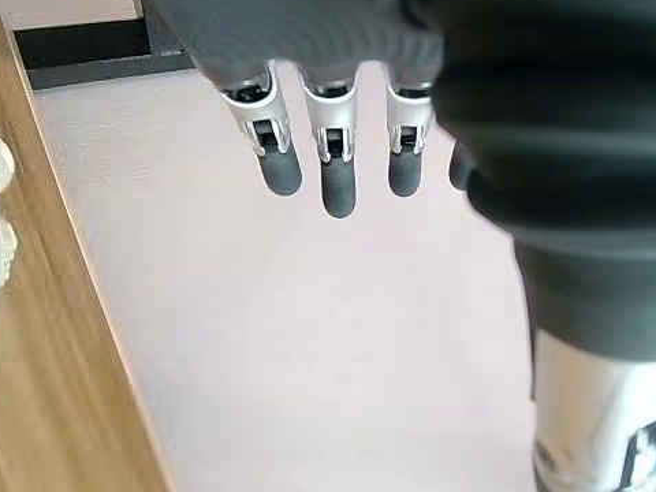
Given the point at (79,362) and the point at (190,21), return the one closer to the camera. Answer in a sentence.
Answer:
The point at (190,21) is nearer the lens.
Checking: how far is the point at (342,198) from my camera right now in centimetres? Answer in a sentence.
Answer:
It's 17.2 cm away.
Give me the range from the camera to the point at (316,45). Use centimetres. Answer in a sentence.
Answer:
I'd say 6.9 cm.
Give the depth of the point at (487,81) relative to the camera. Use centimetres. Answer in a sentence.
Answer:
That's 5.4 cm.
how far away is the point at (79,362) from the point at (487,81)
Use centimetres. Tell me briefly.
Answer:
Approximately 19.1 cm.
Camera-to-point at (156,462) range in centimetres? Tell me briefly.
Answer:
18.2 cm from the camera.
Estimate the distance between the camera and the point at (633,439). Use centimetres. Answer in a sentence.
Answer:
The camera is 5.8 cm from the point at (633,439).
